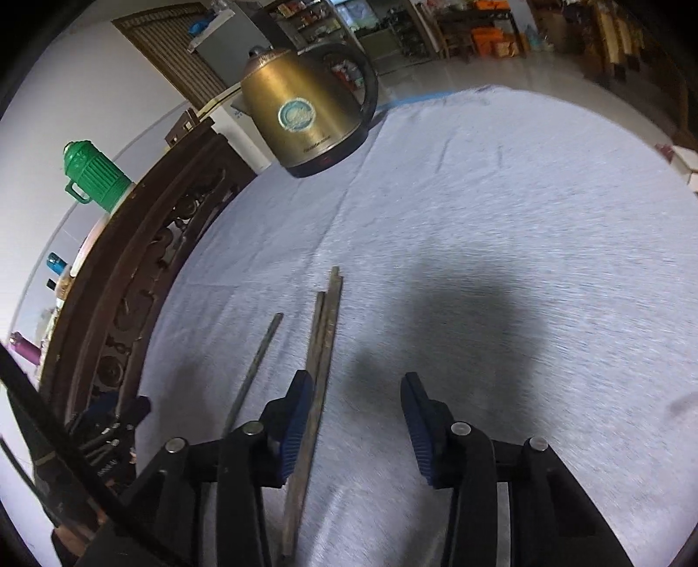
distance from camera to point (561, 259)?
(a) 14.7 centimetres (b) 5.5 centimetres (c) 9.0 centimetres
(a)
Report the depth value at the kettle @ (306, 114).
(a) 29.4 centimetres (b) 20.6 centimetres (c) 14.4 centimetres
(a)
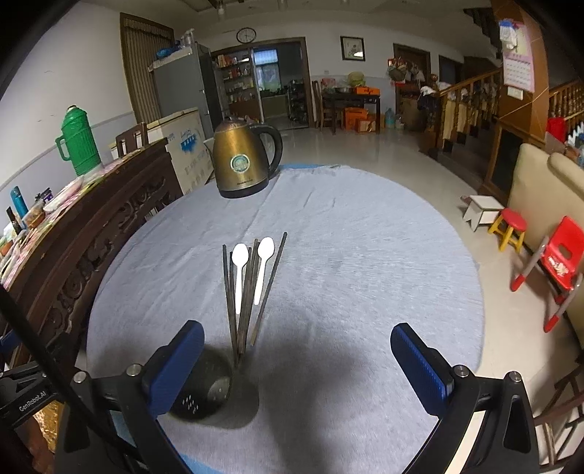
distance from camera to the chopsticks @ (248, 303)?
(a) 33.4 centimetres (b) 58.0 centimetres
(a)
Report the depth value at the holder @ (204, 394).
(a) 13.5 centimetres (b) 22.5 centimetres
(b)
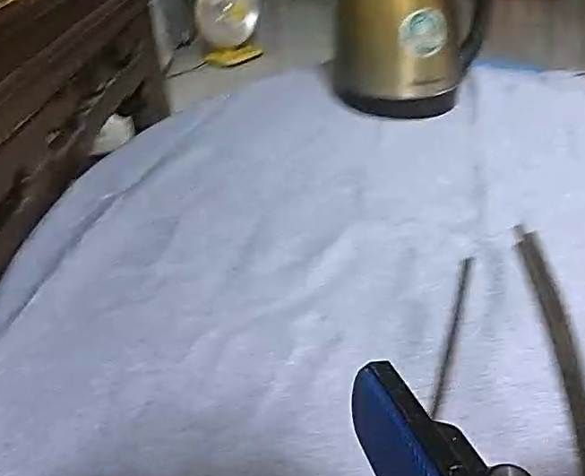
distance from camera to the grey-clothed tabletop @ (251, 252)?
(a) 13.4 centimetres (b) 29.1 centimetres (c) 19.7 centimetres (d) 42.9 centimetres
(d)
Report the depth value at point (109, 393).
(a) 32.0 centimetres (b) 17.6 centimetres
(a)
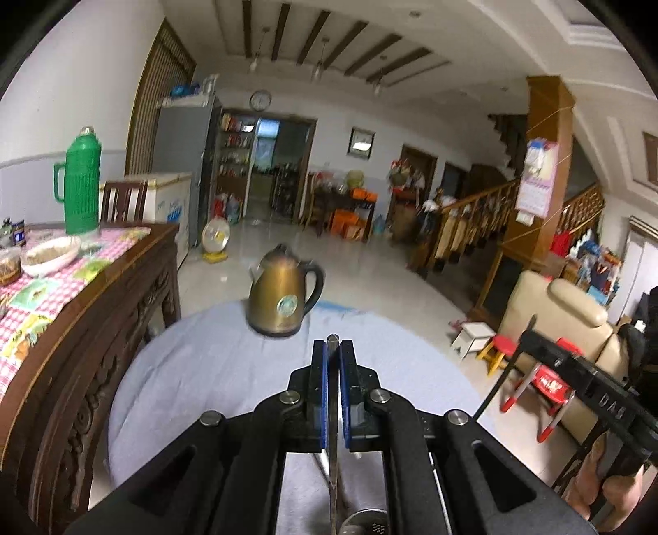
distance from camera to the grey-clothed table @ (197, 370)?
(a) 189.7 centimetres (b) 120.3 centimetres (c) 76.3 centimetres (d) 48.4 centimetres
(d)
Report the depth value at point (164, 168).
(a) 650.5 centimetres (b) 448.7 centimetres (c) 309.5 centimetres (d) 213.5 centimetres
(d)
